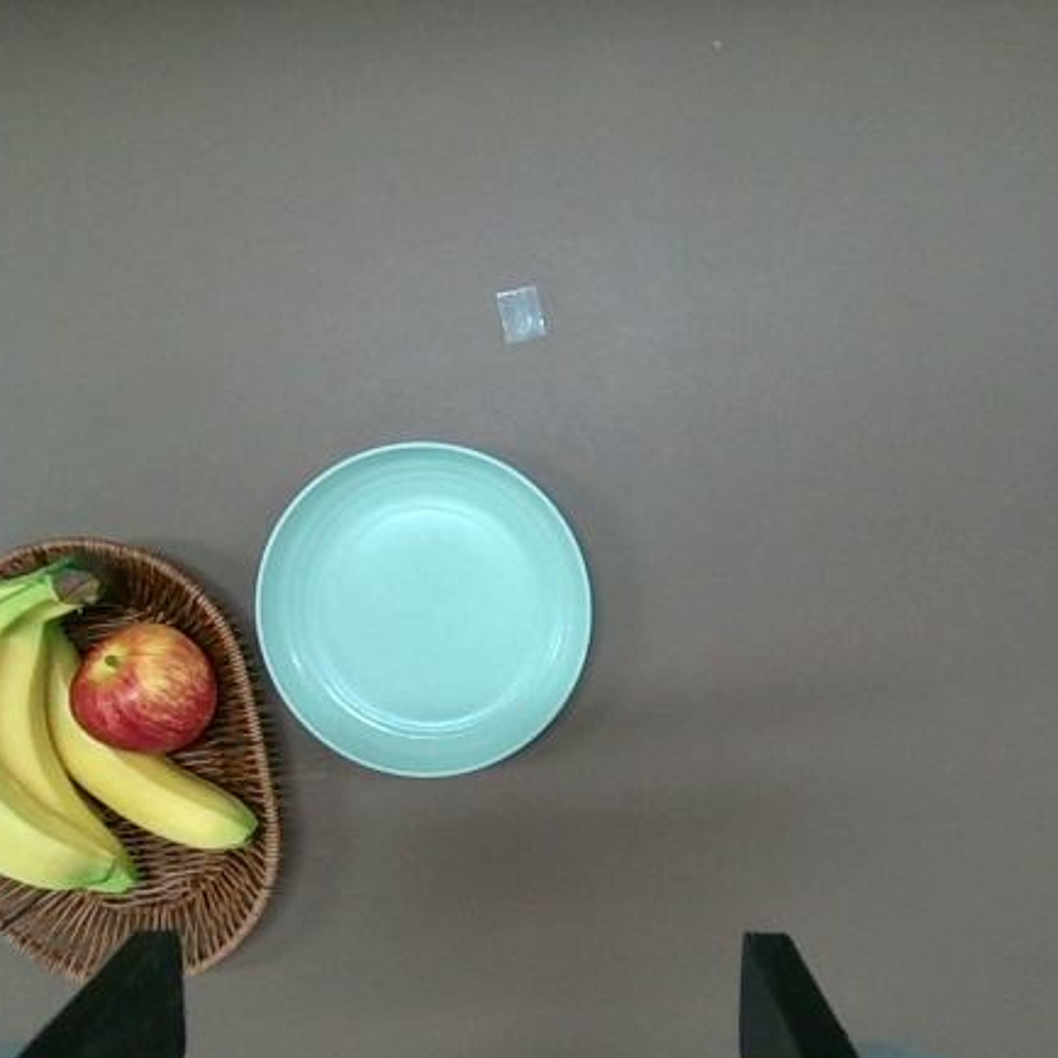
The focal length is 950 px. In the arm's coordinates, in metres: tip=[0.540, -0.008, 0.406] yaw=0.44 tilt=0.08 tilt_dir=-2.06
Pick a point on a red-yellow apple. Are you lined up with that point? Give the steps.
Red-yellow apple: at (145, 688)
Going straight down, the gripper lands at: (549, 609)
Offset right in the image ≈ -0.221 m
Offset up in the image ≈ -0.032 m
Image right, in the arm's axes = (cos(yaw), sin(yaw)) = (cos(0.44), sin(0.44)) = (0.905, 0.426)
Image up, in the arm's axes = (-sin(yaw), cos(yaw)) = (-0.426, 0.905)
Move = offset right * image right + offset up * image up = -0.221 * (0.905, 0.426) + (-0.032) * (-0.426, 0.905) = (-0.186, -0.123) m
Goal = tip + move = (0.540, -0.008) + (-0.186, -0.123) = (0.354, -0.131) m
Distance to move = sqrt((-0.186)^2 + (-0.123)^2) = 0.223 m
Lined up (within 0.02 m)? 0.223 >= 0.02, so no
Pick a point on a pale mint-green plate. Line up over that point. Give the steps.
Pale mint-green plate: at (422, 578)
Going straight down, the gripper lands at: (549, 609)
Offset right in the image ≈ -0.076 m
Offset up in the image ≈ 0.018 m
Image right, in the arm's axes = (cos(yaw), sin(yaw)) = (cos(0.44), sin(0.44)) = (0.905, 0.426)
Image up, in the arm's axes = (-sin(yaw), cos(yaw)) = (-0.426, 0.905)
Move = offset right * image right + offset up * image up = -0.076 * (0.905, 0.426) + 0.018 * (-0.426, 0.905) = (-0.076, -0.016) m
Goal = tip + move = (0.540, -0.008) + (-0.076, -0.016) = (0.464, -0.024) m
Distance to move = sqrt((-0.076)^2 + (-0.016)^2) = 0.078 m
Lined up to begin with (within 0.02 m)? 0.078 >= 0.02, so no
